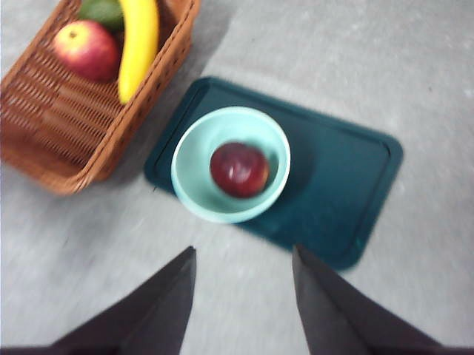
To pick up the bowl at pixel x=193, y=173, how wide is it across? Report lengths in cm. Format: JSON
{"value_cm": 12.1}

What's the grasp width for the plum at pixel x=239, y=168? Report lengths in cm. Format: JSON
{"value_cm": 6.0}

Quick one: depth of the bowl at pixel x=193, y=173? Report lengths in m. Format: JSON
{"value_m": 0.363}

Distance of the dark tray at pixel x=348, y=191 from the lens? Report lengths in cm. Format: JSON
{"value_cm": 35.6}

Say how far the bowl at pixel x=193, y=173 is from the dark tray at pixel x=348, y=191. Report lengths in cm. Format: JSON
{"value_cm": 16.7}

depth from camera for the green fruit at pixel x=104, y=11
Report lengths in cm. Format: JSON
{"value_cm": 42.2}

